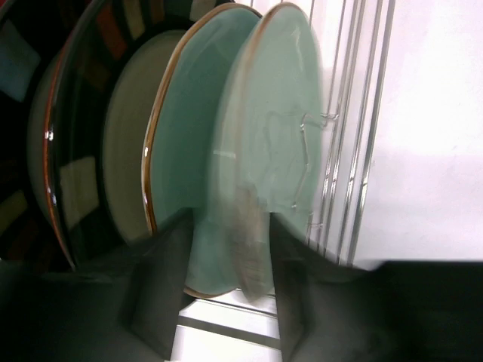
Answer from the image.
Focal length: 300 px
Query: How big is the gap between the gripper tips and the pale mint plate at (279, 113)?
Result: Distance is 8.8 cm.
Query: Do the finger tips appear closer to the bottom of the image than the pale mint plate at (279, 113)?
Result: Yes.
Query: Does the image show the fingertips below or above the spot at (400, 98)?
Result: In the image, the fingertips are below the spot at (400, 98).
